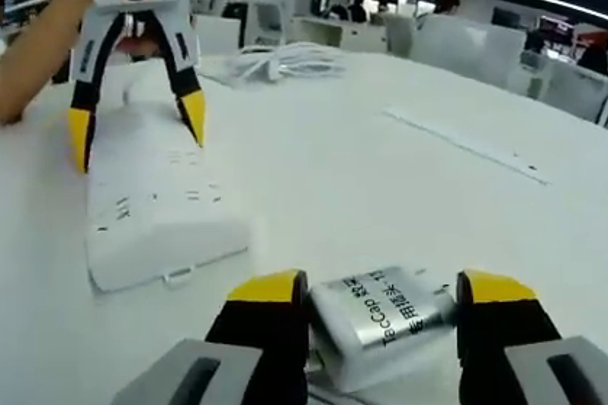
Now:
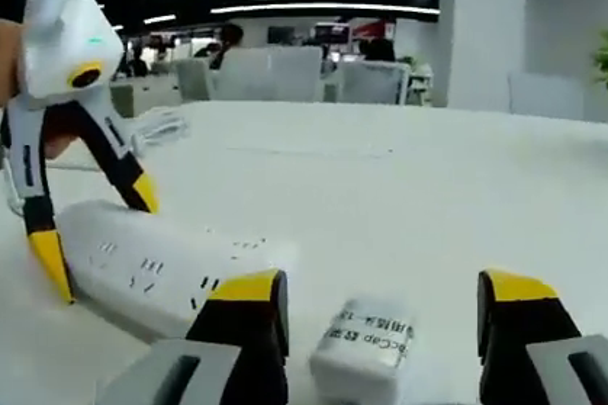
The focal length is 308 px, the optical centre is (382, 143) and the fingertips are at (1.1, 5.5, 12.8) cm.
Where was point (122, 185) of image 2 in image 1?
[178, 95]
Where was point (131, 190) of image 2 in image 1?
[180, 103]
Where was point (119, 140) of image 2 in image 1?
[185, 54]
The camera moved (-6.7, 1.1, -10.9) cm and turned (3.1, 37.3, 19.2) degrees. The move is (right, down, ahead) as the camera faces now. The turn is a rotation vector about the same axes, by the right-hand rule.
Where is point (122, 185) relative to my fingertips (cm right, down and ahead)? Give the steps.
In image 1: (178, 95)
Lens distortion: large, but it mostly cancels out here
Corrected for the turn = (178, 95) rotated by (-3.1, -37.3, -19.2) degrees = (-513, 300)
Disparity in x = -513 - 122 = -635 px
Pixels from centre = -513 - 382 = -895 px
Depth = (focal length * move right - pixels from centre * move ahead) / disparity = (308 * (-6.7) - (-895) * (-10.9)) / (-635) = (-2063.6 - 9755.5) / (-635) = -11819.1 / (-635) = 18.6 cm
Right of the camera: about -21.6 cm
Down from the camera: about 3.5 cm
From the fingertips = (right, down, depth) - fingertips = (-21.6, 3.5, 18.6) - (1.1, 5.5, 12.8) = (-22.7, -2.0, 5.8) cm
Would the fingertips close on that exact spot? no
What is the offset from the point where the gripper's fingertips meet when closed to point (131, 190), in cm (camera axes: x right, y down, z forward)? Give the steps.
In image 1: (180, 103)
Lens distortion: large, but it mostly cancels out here
Corrected for the turn = (180, 103) rotated by (-3.1, -37.3, -19.2) degrees = (-491, 315)
Disparity in x = -491 - 131 = -622 px
Pixels from centre = -491 - 382 = -873 px
Depth = (focal length * move right - pixels from centre * move ahead) / disparity = (308 * (-6.7) - (-873) * (-10.9)) / (-622) = (-2063.6 - 9515.7) / (-622) = -11579.3 / (-622) = 18.6 cm
Right of the camera: about -20.4 cm
Down from the camera: about 3.9 cm
From the fingertips = (right, down, depth) - fingertips = (-20.4, 3.9, 18.6) - (1.1, 5.5, 12.8) = (-21.5, -1.6, 5.8) cm
Would the fingertips close on that exact spot? no
